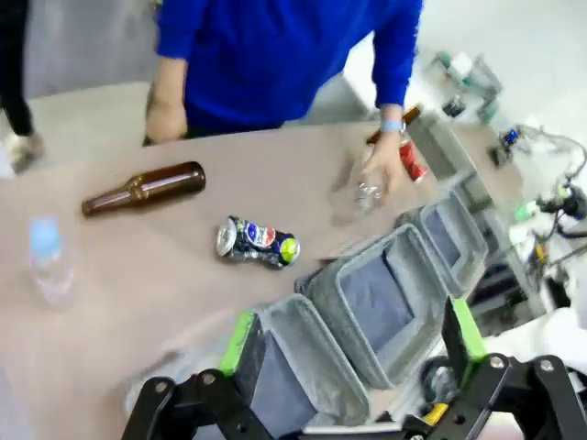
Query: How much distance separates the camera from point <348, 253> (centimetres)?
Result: Approximately 58.6 centimetres.
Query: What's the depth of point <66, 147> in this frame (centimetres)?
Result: Looks like 130.5 centimetres.
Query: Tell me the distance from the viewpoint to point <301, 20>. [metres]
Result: Depth: 0.501 metres.
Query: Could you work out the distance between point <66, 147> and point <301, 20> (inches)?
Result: Best guess: 53.8 inches.
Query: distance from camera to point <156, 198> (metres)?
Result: Close to 0.457 metres.
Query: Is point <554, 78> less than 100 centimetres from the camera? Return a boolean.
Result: False
